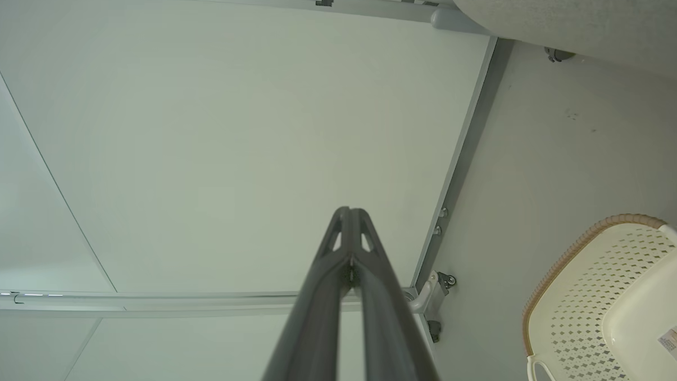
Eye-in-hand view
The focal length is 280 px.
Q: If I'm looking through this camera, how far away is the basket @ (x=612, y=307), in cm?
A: Estimated at 42.4 centimeters.
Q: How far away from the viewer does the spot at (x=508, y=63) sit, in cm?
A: It's 75.8 centimeters away.
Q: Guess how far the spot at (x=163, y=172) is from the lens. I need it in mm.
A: Somewhere near 835 millimeters.
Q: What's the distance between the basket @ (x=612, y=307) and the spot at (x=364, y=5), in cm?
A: It's about 79.1 centimeters.
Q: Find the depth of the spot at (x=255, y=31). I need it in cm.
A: I'd estimate 67.5 centimeters.
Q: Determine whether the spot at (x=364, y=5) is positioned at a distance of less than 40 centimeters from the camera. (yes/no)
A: no
